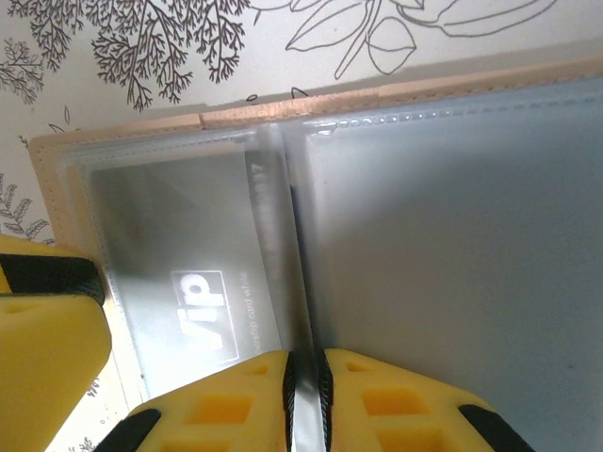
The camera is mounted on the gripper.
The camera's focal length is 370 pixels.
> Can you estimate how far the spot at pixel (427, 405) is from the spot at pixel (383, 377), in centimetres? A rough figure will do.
1
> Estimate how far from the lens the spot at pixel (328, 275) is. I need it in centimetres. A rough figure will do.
9
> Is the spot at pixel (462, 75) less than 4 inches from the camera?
yes
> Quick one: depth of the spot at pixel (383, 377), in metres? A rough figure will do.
0.07
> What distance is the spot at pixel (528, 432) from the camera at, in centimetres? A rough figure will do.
8
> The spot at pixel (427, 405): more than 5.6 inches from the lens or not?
no
